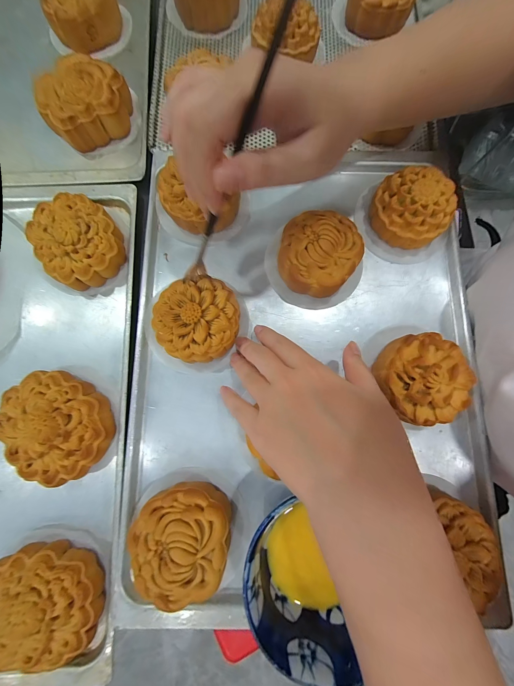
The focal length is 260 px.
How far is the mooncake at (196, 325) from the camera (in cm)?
23.5
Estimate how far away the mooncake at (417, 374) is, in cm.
22.7
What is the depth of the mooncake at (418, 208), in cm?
25.6
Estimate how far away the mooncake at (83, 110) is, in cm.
27.8
